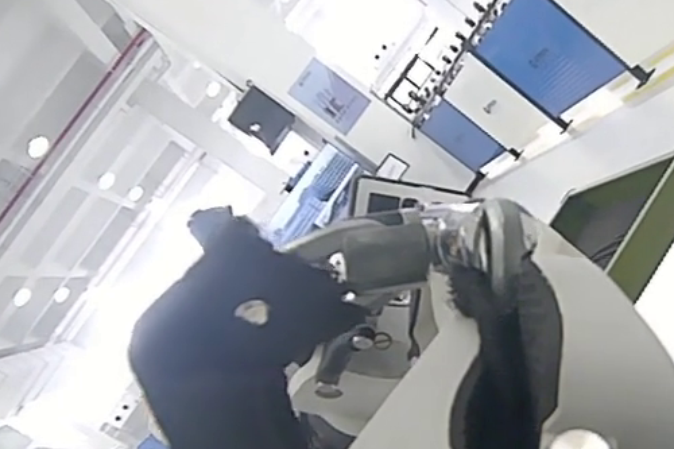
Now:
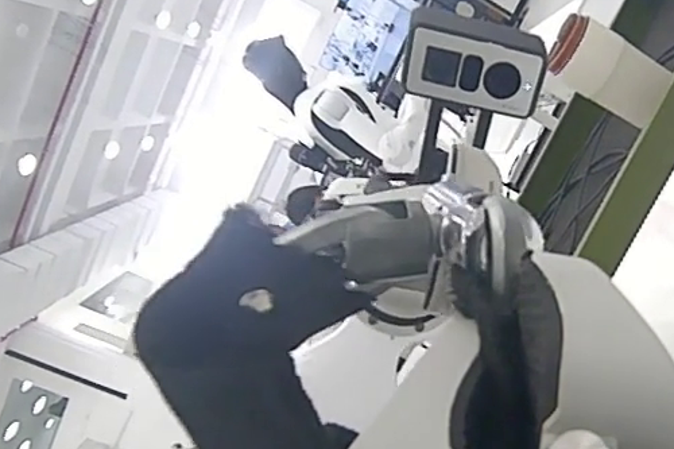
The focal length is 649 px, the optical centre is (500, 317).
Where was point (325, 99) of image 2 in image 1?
hidden
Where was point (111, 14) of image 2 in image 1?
[55, 168]
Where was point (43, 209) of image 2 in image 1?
out of view
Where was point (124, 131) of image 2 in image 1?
[40, 280]
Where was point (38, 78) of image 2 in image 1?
out of view
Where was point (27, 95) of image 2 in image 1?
out of view
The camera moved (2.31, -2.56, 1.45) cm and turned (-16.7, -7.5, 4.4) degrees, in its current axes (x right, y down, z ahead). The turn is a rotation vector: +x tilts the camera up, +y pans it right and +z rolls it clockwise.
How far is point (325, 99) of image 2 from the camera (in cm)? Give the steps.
Same point in image 1: hidden, so can't triangulate
Depth: about 220.2 cm
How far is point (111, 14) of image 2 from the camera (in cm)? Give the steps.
Same point in image 1: (55, 168)
Lens distortion: too large to triangulate
Depth: about 576.2 cm
